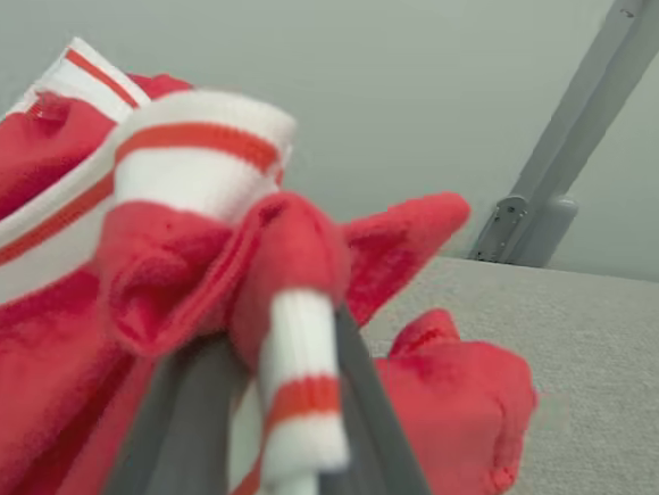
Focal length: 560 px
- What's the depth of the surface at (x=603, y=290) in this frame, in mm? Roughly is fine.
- 430 mm
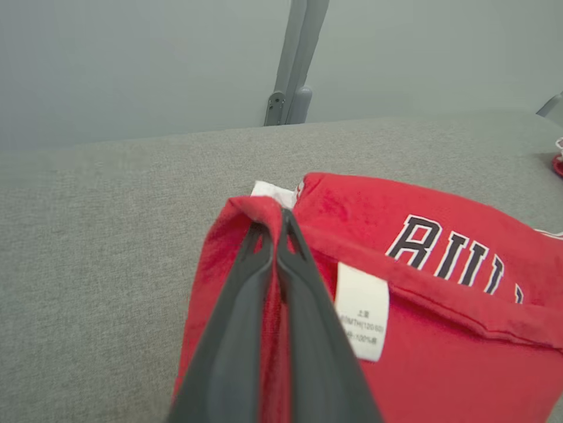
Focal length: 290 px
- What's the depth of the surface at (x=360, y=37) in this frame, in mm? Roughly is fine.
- 573 mm
